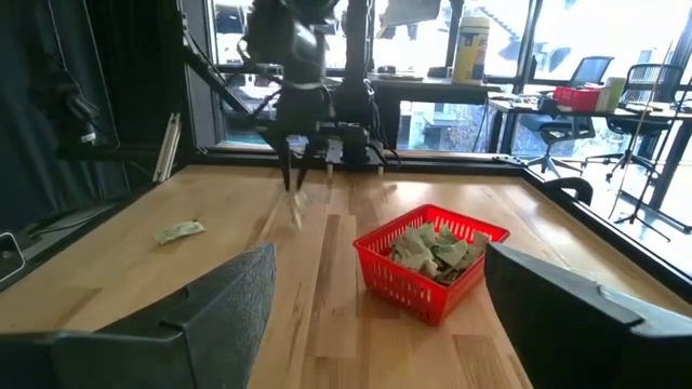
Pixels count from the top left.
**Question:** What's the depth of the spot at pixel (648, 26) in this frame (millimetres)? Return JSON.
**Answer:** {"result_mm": 2698}

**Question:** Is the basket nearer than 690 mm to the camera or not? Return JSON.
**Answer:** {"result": true}

